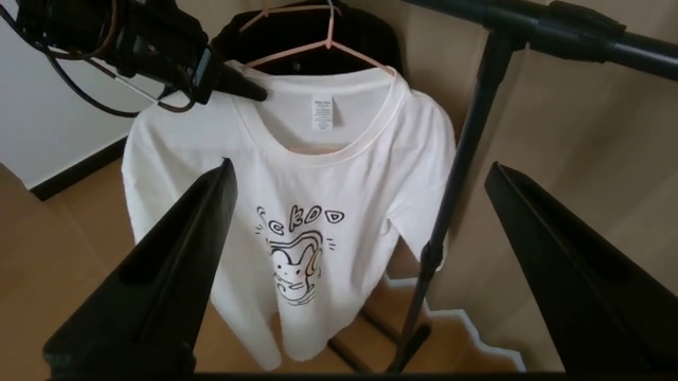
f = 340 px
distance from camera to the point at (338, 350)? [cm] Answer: 121.8 centimetres
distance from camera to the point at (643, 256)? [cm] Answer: 61.1 centimetres
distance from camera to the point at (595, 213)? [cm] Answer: 63.8 centimetres
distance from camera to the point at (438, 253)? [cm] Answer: 55.0 centimetres
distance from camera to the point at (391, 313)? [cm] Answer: 128.5 centimetres
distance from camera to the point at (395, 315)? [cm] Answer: 127.9 centimetres
